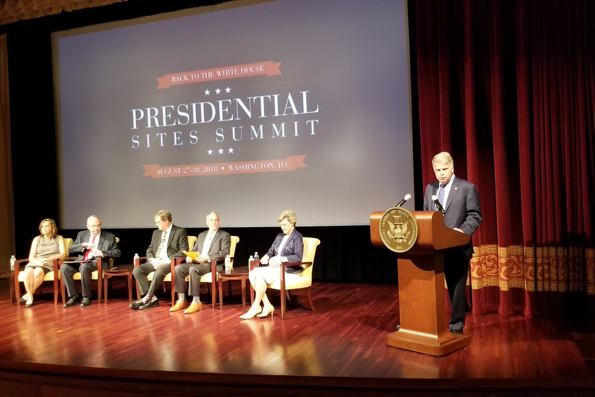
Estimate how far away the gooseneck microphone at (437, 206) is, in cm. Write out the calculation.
Edges: (433, 195), (444, 215)
Actual size across the view ~ 14.9 cm
Apparent size = sqrt((444 - 433)**2 + (215 - 195)**2) = 23 px
Focal length ~ 550 px
Distance from the camera = focal length * actual size / apparent size = 550 * 14.9 / 23 = 356.3 cm
